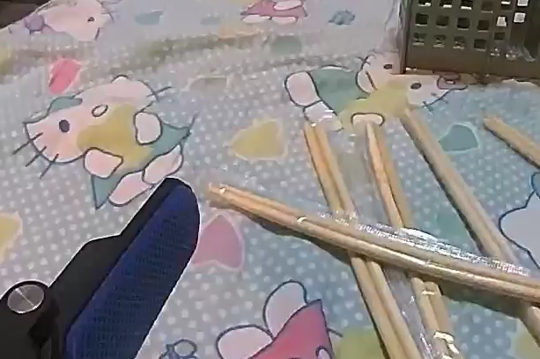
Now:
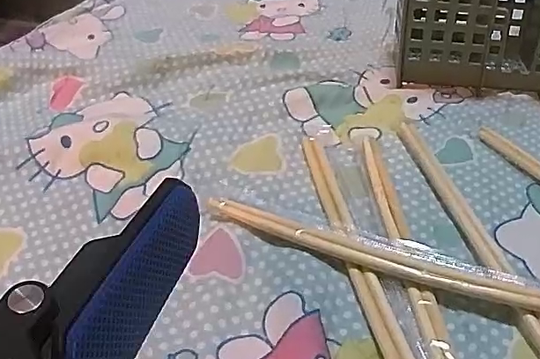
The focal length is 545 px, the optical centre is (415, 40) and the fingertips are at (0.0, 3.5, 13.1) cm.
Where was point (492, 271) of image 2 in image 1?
[497, 261]
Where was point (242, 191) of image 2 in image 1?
[243, 178]
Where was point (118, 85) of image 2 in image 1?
[117, 68]
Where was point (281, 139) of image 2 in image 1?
[282, 124]
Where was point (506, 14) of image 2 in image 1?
[512, 1]
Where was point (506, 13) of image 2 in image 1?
[511, 0]
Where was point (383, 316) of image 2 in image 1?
[386, 306]
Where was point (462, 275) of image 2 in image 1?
[466, 266]
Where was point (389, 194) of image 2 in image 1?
[392, 182]
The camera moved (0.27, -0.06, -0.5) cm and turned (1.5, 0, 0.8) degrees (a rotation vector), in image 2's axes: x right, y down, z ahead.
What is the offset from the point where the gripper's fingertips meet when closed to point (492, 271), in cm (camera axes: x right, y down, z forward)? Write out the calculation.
In image 1: (497, 261)
Lens distortion: too large to triangulate
Depth by eye ≈ 22.5 cm
Right of the camera ≈ 3.4 cm
Down from the camera ≈ 10.3 cm
Offset = (right, down, depth) - fingertips = (3.4, 10.3, 22.5) - (0.0, 3.5, 13.1) = (3.4, 6.8, 9.4) cm
Would closing now pinch that exact spot? no
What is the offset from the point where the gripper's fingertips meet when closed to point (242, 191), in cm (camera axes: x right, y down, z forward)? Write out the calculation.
In image 1: (243, 178)
Lens distortion: too large to triangulate
Depth by eye ≈ 25.2 cm
Right of the camera ≈ -8.6 cm
Down from the camera ≈ 7.5 cm
Offset = (right, down, depth) - fingertips = (-8.6, 7.5, 25.2) - (0.0, 3.5, 13.1) = (-8.6, 4.0, 12.1) cm
Would closing now pinch that exact spot? no
